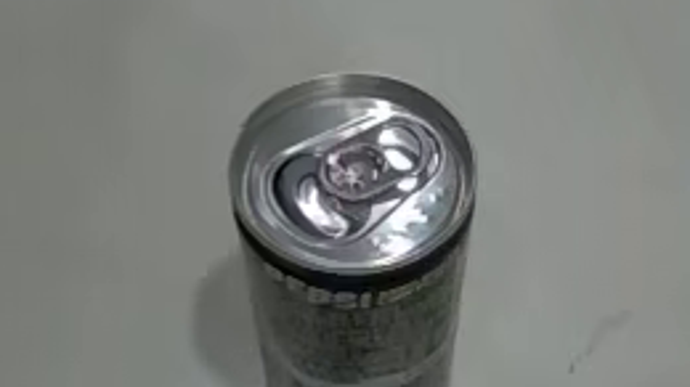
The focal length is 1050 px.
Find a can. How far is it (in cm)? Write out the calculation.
Pixel: (356, 298)
Edges: (245, 267), (465, 267)
Apparent size = 465 - 245 = 220 px
True size ≈ 4.7 cm
Distance = focal length × true size / apparent size = 1050 × 4.7 / 220 = 22.4 cm
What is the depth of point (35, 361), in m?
0.29
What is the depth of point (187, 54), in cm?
36.0
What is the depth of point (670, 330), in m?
0.32
